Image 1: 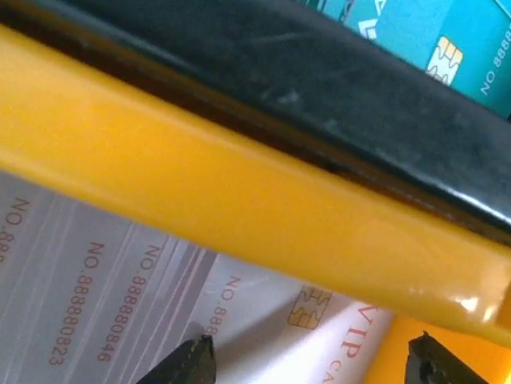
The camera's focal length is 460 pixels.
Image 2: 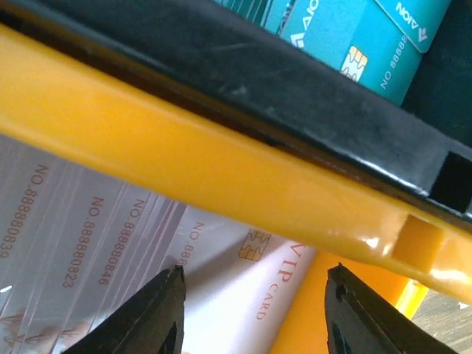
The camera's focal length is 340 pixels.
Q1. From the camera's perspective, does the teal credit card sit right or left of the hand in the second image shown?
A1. right

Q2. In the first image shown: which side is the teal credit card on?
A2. right

